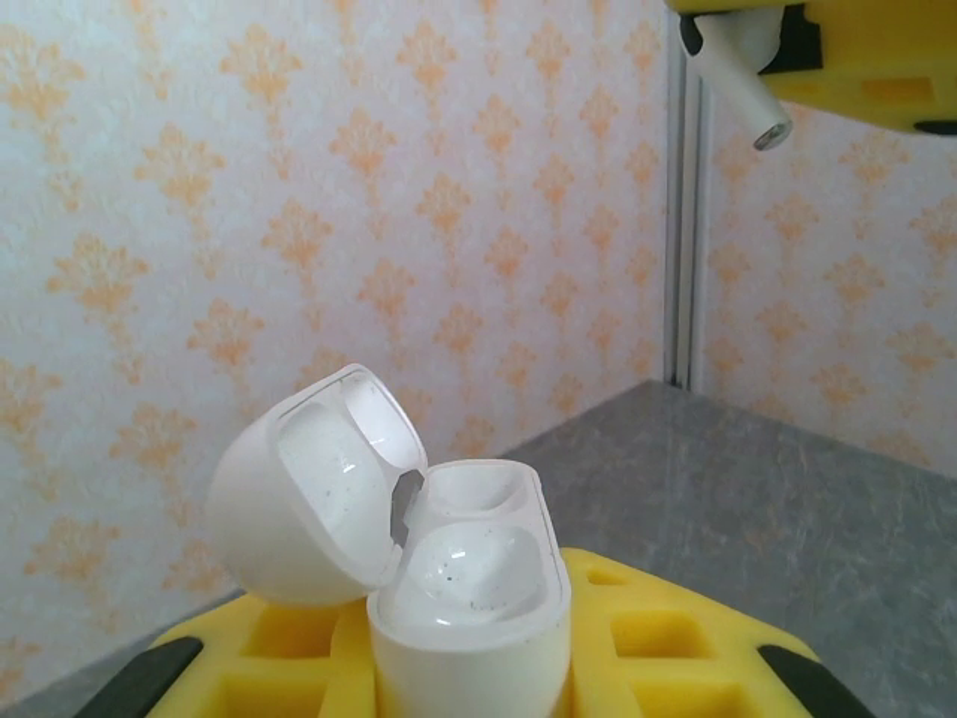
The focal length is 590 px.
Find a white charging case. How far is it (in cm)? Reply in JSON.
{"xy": [467, 599], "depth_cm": 6.5}
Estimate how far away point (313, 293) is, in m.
0.49
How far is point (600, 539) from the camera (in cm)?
52.0
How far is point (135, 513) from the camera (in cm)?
44.5
